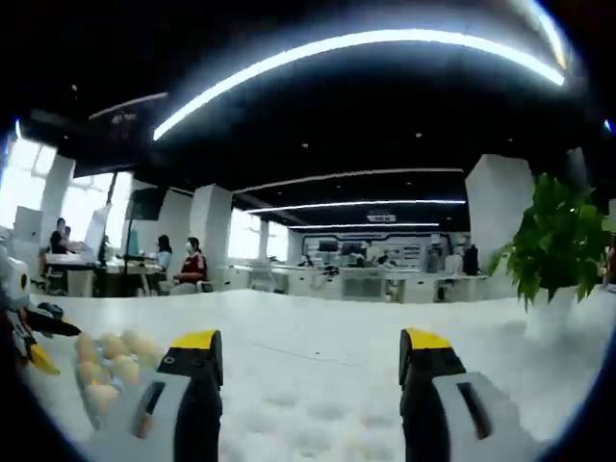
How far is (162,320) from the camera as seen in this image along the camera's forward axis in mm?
413

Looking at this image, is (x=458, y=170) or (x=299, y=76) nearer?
(x=299, y=76)

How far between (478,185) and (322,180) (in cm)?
308.7

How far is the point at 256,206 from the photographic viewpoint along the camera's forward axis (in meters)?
5.54

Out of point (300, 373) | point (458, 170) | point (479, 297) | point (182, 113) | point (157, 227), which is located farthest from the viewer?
point (157, 227)

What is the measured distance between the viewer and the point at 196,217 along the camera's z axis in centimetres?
405.3

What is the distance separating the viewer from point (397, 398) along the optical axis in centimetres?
19.1

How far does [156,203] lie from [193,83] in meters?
1.35

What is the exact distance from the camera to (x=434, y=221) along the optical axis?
494.2 centimetres

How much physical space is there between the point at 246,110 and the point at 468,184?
153.62 inches

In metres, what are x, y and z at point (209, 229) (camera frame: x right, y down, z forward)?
(-2.220, -0.199, 4.024)

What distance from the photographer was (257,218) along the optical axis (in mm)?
5761

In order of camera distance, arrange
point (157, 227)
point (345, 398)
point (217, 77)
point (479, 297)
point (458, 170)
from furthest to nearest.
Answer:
point (157, 227)
point (458, 170)
point (479, 297)
point (217, 77)
point (345, 398)

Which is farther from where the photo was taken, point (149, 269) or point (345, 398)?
point (149, 269)

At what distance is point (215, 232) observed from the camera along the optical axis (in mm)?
4205

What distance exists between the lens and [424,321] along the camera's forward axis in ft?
1.75

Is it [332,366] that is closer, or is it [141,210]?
[332,366]

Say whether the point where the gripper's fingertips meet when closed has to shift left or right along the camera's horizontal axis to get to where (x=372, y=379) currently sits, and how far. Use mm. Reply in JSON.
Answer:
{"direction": "right", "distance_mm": 84}

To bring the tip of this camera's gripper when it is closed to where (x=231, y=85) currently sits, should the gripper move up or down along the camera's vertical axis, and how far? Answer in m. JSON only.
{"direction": "up", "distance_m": 1.531}

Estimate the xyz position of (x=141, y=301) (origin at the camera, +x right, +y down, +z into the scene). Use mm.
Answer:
(-621, 231, 523)

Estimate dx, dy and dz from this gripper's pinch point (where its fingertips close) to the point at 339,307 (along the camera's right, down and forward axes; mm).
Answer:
(105, 231, 679)

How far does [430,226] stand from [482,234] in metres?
2.73

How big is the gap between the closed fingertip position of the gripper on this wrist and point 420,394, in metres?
0.08

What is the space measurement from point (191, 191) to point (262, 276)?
314.7 centimetres

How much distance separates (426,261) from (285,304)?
9.290 feet

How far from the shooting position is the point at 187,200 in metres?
4.49

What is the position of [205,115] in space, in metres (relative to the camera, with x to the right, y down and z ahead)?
(-1.377, -1.611, 2.013)
